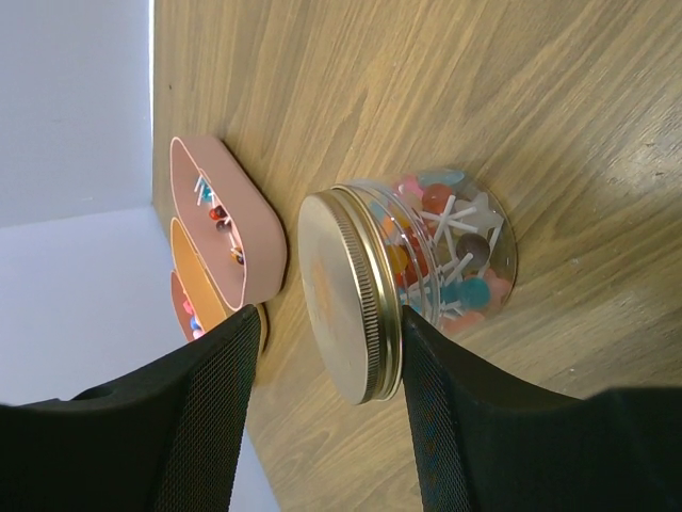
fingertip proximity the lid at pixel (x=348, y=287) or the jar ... the lid
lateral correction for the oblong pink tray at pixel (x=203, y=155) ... left by 5 in
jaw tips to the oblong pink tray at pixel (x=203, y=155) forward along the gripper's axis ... 9 in
